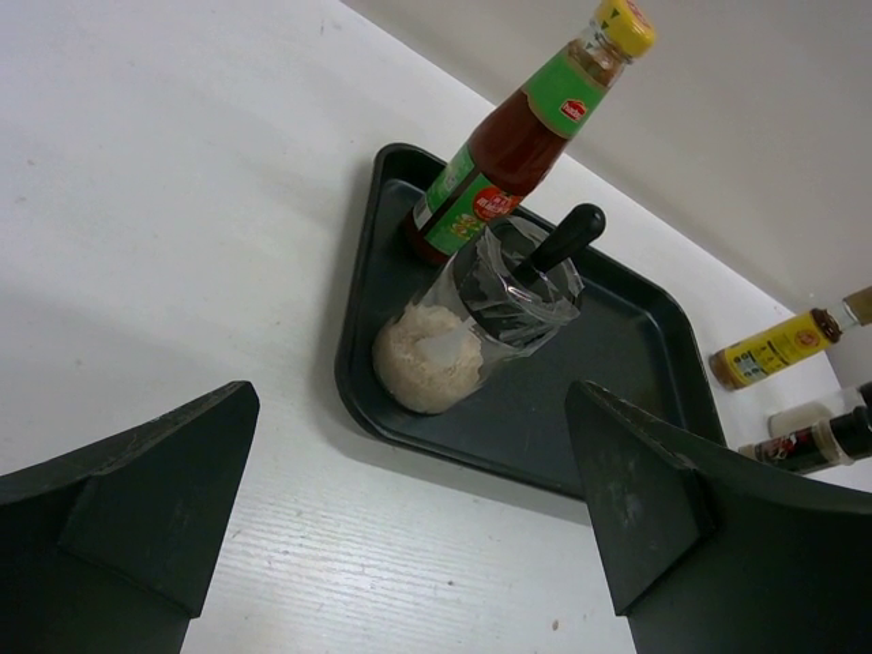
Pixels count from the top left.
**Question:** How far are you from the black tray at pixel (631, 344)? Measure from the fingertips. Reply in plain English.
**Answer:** 380 mm, roughly.

